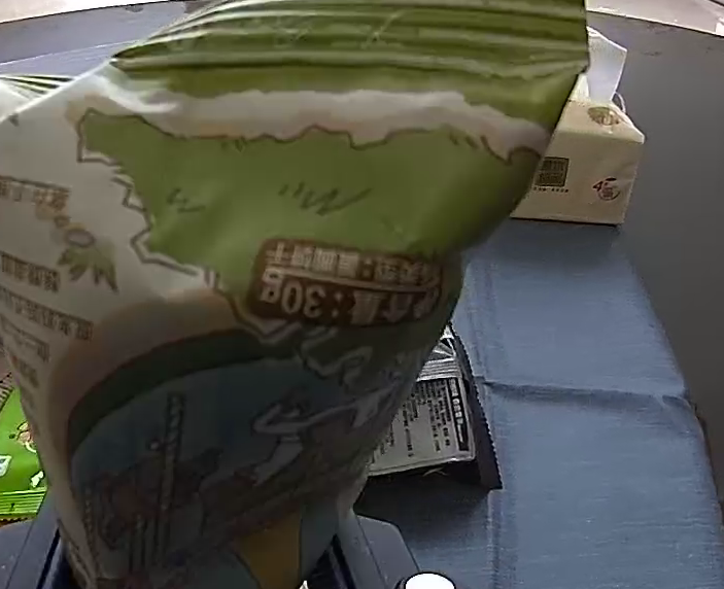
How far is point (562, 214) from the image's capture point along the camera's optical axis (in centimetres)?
44.7

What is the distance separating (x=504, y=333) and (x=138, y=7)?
0.401 metres

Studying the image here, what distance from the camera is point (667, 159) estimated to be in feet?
1.808

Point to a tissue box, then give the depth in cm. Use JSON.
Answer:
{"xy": [583, 174], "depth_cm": 42.4}

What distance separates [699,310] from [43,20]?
2.446 ft

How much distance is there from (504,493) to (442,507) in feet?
0.101

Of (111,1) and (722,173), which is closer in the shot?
(111,1)

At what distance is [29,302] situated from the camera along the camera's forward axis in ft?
0.179

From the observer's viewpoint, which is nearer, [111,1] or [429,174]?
[429,174]

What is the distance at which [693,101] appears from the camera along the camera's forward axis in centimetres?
51.4

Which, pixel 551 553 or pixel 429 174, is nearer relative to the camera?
pixel 429 174

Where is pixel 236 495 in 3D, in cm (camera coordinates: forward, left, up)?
(6.1, 1.2, -2.1)

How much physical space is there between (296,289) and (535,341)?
1.065 ft

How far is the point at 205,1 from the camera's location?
487mm

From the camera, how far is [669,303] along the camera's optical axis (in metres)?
0.655

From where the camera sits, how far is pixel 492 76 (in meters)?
0.057

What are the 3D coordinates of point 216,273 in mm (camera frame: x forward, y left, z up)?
(52, 12, 2)

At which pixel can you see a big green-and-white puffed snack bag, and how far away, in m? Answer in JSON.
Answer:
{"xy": [253, 339], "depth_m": 0.053}

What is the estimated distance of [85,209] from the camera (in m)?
0.053
